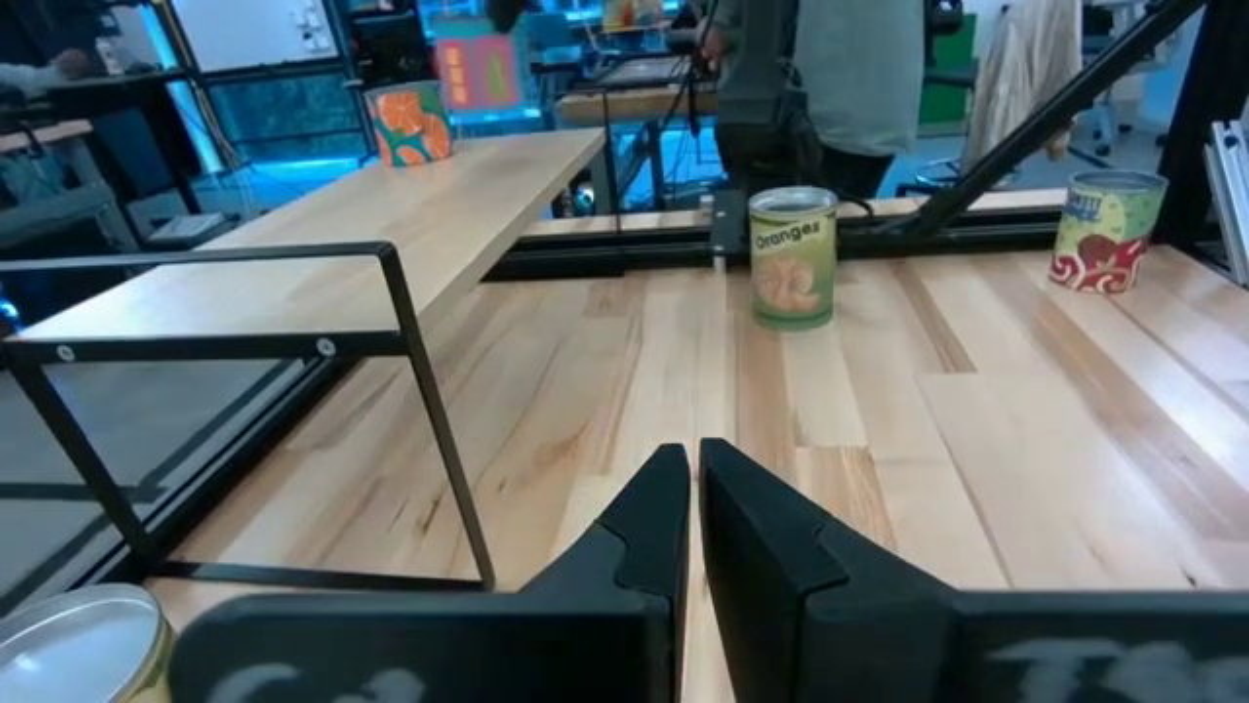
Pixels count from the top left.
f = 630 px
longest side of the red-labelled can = 9.5 cm
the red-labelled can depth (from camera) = 48.9 cm
